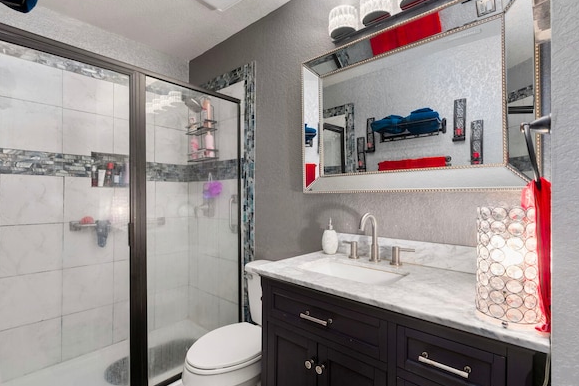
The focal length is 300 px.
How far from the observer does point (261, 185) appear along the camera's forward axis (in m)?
2.09

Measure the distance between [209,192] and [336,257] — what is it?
42.1 inches

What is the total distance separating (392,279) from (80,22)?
2632 millimetres

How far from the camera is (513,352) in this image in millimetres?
719

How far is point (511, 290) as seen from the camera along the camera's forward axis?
0.76 m

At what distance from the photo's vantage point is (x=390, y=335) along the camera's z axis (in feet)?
2.96

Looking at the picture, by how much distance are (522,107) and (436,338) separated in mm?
897

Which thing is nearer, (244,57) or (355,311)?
(355,311)

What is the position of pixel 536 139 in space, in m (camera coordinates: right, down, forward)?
(0.87, -0.19, 1.09)

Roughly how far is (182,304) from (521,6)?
90.5 inches

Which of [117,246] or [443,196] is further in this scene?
[117,246]

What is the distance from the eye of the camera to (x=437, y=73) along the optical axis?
1347mm

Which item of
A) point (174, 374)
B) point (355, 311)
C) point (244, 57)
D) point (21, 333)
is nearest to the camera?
point (355, 311)

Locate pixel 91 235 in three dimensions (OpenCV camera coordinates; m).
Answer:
(-1.12, 0.24, 1.63)

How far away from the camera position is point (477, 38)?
1.24m

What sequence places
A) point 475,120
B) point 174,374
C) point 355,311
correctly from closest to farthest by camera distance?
point 355,311 → point 475,120 → point 174,374

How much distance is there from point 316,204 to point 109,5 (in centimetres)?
188

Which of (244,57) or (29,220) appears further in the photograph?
(244,57)

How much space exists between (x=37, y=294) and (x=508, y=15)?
2530 mm

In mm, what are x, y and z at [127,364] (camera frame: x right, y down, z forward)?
(-937, 991, 1657)

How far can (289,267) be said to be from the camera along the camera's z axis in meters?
1.32

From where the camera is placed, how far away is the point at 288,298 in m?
1.18

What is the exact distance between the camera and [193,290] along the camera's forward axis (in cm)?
206
